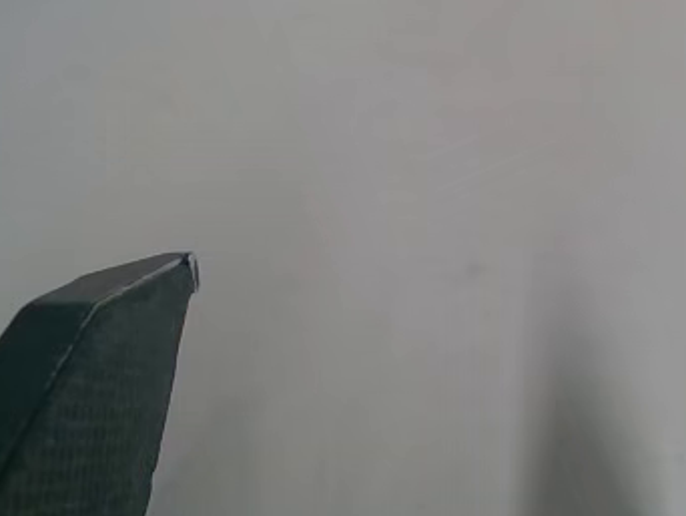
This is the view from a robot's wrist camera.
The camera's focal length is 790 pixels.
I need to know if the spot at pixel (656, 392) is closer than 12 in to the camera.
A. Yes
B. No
A
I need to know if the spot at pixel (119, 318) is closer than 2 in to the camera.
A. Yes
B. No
B
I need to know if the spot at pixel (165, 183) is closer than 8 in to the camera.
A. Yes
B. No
A
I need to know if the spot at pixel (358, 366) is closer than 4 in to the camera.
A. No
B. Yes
A
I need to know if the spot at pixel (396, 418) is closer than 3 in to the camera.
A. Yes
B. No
B
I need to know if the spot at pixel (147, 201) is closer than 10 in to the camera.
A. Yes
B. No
A
